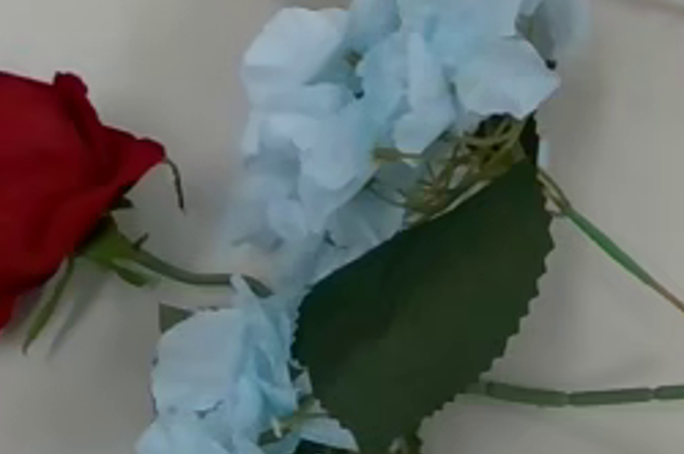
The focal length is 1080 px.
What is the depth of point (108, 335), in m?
0.365
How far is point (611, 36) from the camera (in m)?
0.506
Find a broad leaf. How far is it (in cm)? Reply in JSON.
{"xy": [406, 329], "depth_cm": 31.3}
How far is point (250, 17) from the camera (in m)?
0.445
